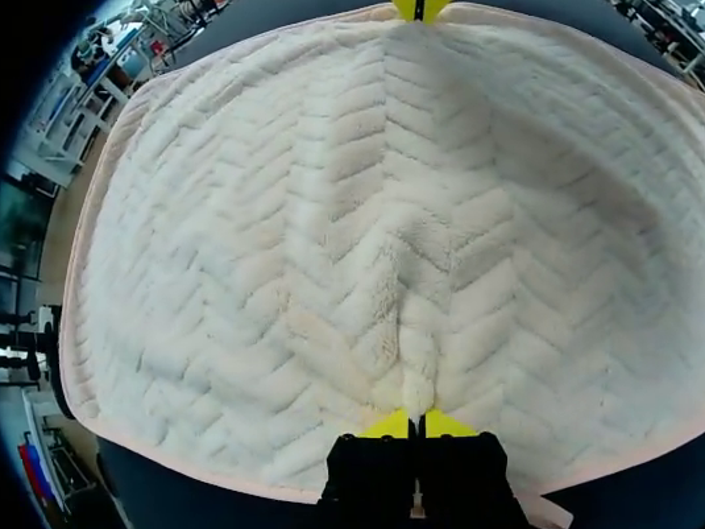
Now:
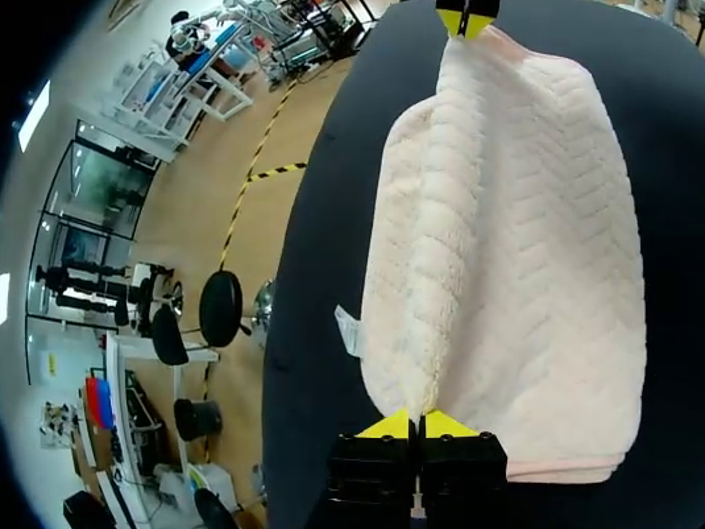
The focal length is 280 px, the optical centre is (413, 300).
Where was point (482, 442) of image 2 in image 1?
on the gripper
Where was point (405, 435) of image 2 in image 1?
on the gripper
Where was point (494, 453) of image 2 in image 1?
on the gripper
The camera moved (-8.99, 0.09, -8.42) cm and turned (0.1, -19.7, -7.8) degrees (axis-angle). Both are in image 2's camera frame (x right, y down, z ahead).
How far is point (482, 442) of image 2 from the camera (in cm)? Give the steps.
In image 1: it moves with the camera, so can't triangulate
Depth ≈ 7.8 cm
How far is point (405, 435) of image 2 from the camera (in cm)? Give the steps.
In image 1: it moves with the camera, so can't triangulate
Depth ≈ 8.6 cm
